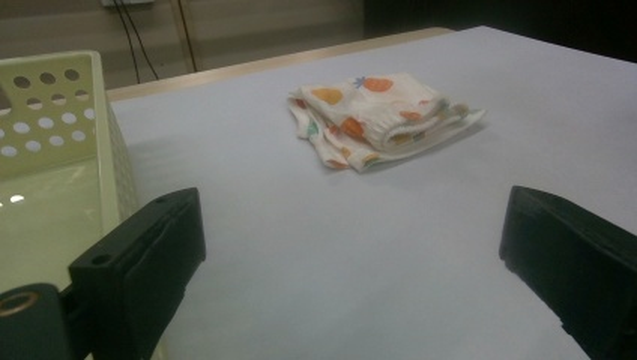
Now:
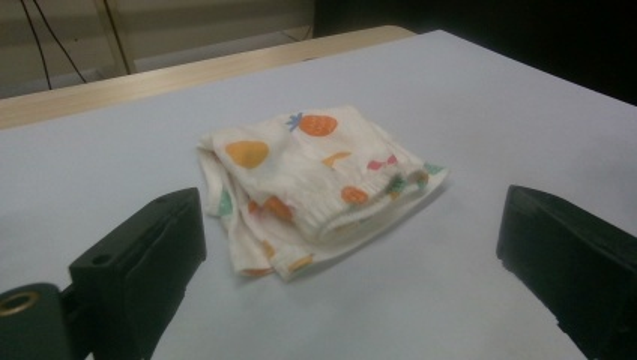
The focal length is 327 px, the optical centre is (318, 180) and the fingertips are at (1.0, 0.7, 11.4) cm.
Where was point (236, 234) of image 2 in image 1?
[322, 142]
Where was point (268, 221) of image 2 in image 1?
[344, 139]
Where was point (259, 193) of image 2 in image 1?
[338, 116]
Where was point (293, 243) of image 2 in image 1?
[364, 148]
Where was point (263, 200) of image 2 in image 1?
[341, 121]
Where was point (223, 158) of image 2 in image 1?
[310, 98]
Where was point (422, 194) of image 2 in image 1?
[464, 124]
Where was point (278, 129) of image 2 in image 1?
[348, 86]
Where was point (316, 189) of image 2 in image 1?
[380, 112]
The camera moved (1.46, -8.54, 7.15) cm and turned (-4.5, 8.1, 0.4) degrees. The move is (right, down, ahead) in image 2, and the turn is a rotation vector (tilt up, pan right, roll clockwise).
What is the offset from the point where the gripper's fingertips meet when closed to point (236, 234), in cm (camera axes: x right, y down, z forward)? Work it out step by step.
Match in image 1: (322, 142)
Lens distortion: small
With the camera's turn undone = (322, 142) rotated by (4.5, -8.1, -0.4) degrees = (275, 115)
Disparity in y = 115 − 234 = -119 px
Pixels from centre = 115 − 180 = -65 px
Depth = (focal length × move down − pixels from centre × move ahead) / disparity = (327 × (-8.54) − (-65) × 7.15) / (-119) = (-2792.58 − (-464.75)) / (-119) = -2327.83 / (-119) = 19.6 cm
Right of the camera = (x − centre x) × depth / focal length = (236 − 318) × 19.6 / 327 = -4.9 cm
Down from the camera = (y − centre y) × depth / focal length = (234 − 180) × 19.6 / 327 = 3.2 cm
From the fingertips = (right, down, depth) − fingertips = (-4.9, 3.2, 19.6) − (1.0, 0.7, 11.4) = (-5.9, 2.5, 8.2) cm
Between the fingers? no
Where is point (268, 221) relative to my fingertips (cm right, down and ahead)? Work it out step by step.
Match in image 1: (344, 139)
Lens distortion: small
With the camera's turn undone = (344, 139) rotated by (4.5, -8.1, -0.4) degrees = (297, 113)
Disparity in y = 113 − 221 = -108 px
Pixels from centre = 113 − 180 = -67 px
Depth = (focal length × move down − pixels from centre × move ahead) / disparity = (327 × (-8.54) − (-67) × 7.15) / (-108) = (-2792.58 − (-479.05)) / (-108) = -2313.53 / (-108) = 21.4 cm
Right of the camera = (x − centre x) × depth / focal length = (268 − 318) × 21.4 / 327 = -3.3 cm
Down from the camera = (y − centre y) × depth / focal length = (221 − 180) × 21.4 / 327 = 2.7 cm
From the fingertips = (right, down, depth) − fingertips = (-3.3, 2.7, 21.4) − (1.0, 0.7, 11.4) = (-4.3, 2.0, 10.0) cm
Between the fingers? no
